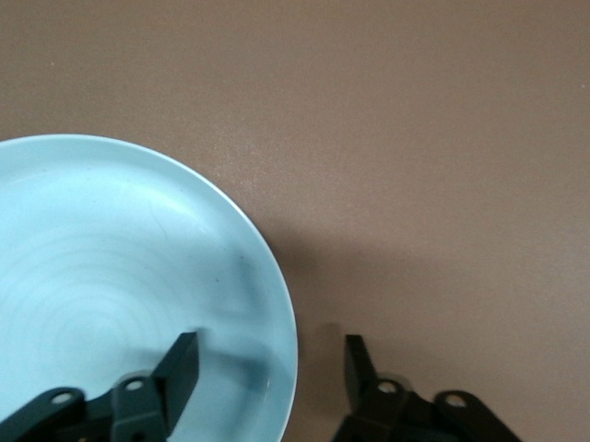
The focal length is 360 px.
Query: distance from camera to the point at <512, 72> in inches? Round it. Digits only.
Result: 7
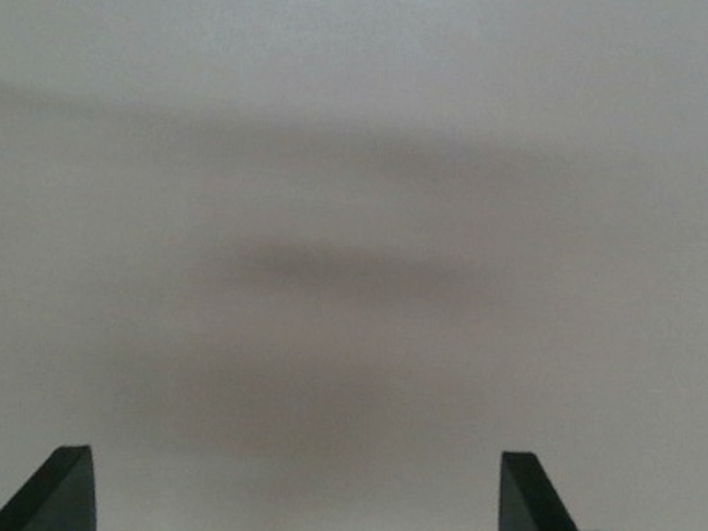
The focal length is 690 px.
Query: distance from camera to the point at <480, 222> in inches? Round it. Digits only.
Result: 22
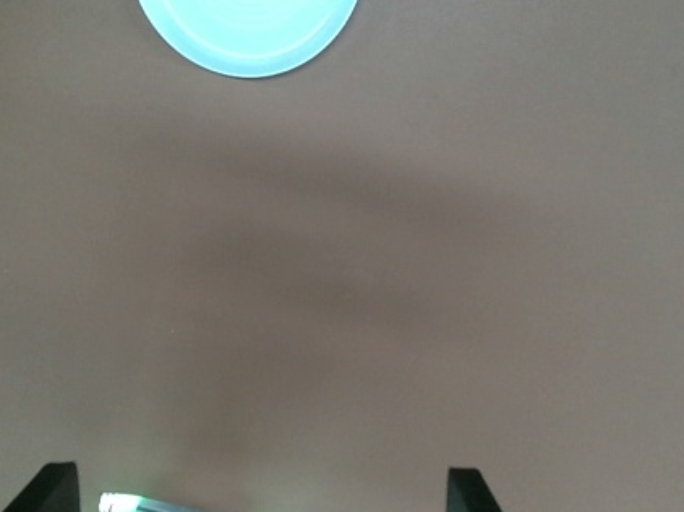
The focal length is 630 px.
Query: distance from camera to the point at <676, 217> in inches? Round it. Digits only.
Result: 23
